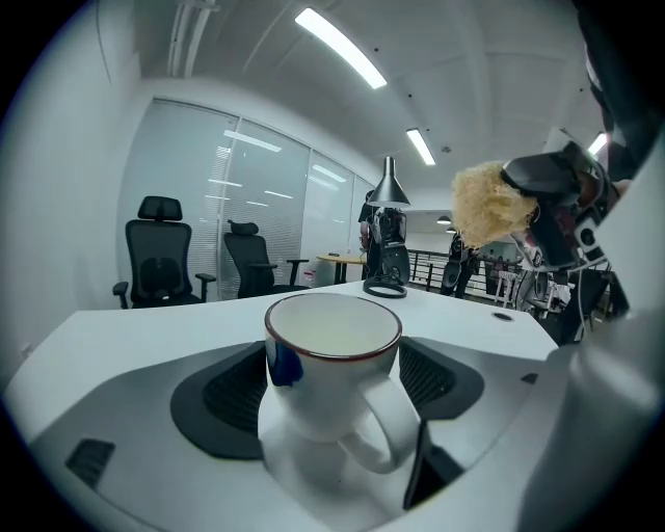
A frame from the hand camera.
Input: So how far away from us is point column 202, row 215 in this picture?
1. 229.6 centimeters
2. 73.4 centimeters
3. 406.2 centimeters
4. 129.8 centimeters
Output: 4. 129.8 centimeters
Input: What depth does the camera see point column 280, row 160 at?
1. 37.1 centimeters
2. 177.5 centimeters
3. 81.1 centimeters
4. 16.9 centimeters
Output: 2. 177.5 centimeters
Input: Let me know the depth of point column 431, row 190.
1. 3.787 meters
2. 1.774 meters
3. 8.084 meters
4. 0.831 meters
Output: 1. 3.787 meters
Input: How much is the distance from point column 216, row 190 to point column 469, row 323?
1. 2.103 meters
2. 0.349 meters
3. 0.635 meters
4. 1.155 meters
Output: 1. 2.103 meters
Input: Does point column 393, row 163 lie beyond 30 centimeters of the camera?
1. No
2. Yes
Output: 2. Yes
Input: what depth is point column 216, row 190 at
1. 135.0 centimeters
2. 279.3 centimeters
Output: 1. 135.0 centimeters
